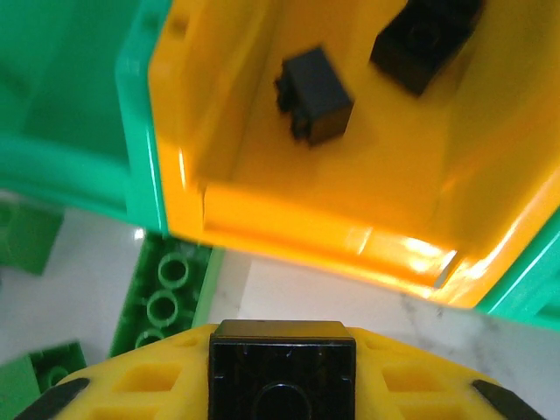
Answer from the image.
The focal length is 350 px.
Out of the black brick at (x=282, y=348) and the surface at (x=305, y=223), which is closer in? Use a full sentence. Between the black brick at (x=282, y=348) and the surface at (x=305, y=223), the one that comes first in depth is the black brick at (x=282, y=348).
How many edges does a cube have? A cube has 12 edges.
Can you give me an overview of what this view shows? The camera looks down at a pale, veined tabletop with open storage bins and some toy building bricks. Some bricks are inside one of the bins, and others lie loose on the table. Parts of a gripper reach in from the bottom edge, with a dark block between them.
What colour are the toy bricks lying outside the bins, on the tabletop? The bricks lying on the tabletop are green.
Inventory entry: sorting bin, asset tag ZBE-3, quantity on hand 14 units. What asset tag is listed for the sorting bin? The asset tag listed for the sorting bin is ZBE-3.
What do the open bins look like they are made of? Shiny molded plastic
